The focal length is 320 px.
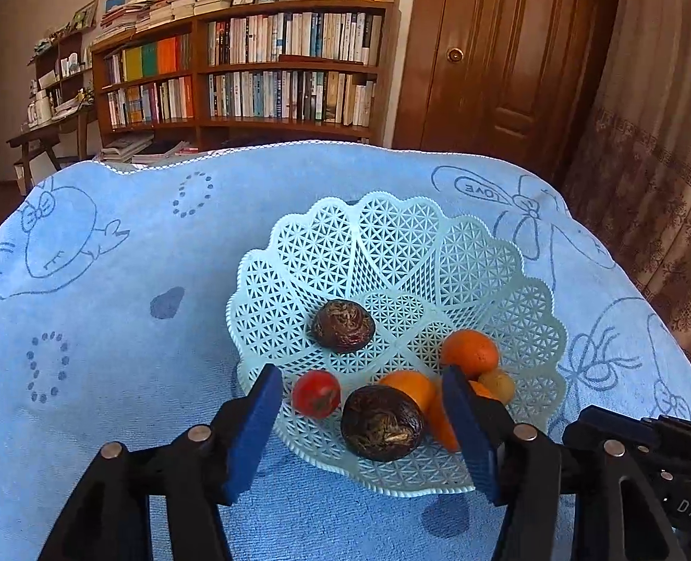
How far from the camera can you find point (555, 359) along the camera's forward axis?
0.564 ft

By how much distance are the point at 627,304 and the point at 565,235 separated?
126mm

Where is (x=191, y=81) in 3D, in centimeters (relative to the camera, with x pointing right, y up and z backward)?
(-71.9, 92.3, -114.9)

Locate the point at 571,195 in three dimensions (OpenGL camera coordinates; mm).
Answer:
(898, 351, -1017)

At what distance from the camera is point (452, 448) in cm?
14.7

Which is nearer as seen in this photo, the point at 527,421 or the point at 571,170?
the point at 527,421

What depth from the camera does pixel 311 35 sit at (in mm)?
963

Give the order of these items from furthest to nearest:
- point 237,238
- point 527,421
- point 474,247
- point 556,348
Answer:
point 237,238 → point 474,247 → point 556,348 → point 527,421

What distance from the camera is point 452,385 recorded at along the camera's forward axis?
105mm

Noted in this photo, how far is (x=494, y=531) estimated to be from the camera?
13.1 cm

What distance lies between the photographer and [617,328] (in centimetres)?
25.4

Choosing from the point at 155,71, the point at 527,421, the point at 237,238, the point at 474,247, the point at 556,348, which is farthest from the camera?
the point at 155,71

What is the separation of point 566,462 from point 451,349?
0.443 ft

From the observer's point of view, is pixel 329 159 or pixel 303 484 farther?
pixel 329 159

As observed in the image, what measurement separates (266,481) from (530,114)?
1.494m

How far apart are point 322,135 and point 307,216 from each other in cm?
113.1

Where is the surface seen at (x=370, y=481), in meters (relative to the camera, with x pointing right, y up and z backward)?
(0.010, -0.086, -0.118)

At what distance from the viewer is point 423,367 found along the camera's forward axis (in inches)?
8.39

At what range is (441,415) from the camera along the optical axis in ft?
0.494

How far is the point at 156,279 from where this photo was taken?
25.1 centimetres

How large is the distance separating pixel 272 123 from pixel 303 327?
1.236 meters

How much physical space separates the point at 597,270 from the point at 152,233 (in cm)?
53.7

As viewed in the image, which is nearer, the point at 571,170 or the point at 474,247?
the point at 474,247
